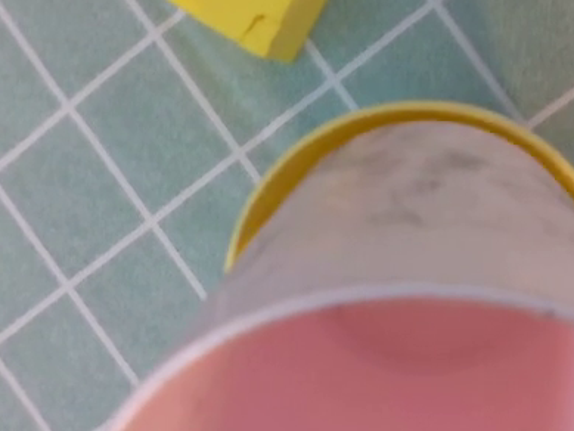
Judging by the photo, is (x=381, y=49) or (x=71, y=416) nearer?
(x=381, y=49)

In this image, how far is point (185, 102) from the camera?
0.301 meters

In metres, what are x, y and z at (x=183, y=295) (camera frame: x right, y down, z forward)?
(-0.036, 0.028, 0.310)

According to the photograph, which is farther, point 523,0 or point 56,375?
point 56,375

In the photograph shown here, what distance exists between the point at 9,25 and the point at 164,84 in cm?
6.0

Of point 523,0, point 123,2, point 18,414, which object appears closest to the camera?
point 523,0

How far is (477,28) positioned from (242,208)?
96 millimetres

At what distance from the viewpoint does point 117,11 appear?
0.997ft

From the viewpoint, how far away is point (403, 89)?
281 mm

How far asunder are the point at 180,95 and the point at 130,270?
0.210 feet

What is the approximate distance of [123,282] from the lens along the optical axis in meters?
0.315

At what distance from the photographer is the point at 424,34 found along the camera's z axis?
0.911 feet

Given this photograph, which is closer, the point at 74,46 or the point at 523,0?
the point at 523,0

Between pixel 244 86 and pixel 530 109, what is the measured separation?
93 mm

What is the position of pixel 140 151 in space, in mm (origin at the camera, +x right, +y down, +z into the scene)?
(-50, -22, 308)

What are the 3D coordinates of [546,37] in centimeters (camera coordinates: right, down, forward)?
(7.9, -5.4, 26.9)

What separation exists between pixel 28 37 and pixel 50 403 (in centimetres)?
13.0

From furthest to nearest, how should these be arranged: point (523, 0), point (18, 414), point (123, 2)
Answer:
point (18, 414) → point (123, 2) → point (523, 0)

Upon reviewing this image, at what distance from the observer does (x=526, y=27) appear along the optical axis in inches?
10.62

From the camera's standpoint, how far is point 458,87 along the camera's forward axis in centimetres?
27.7

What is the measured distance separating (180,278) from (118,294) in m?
0.024

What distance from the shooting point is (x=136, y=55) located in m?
0.304

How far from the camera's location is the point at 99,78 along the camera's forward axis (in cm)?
30.8
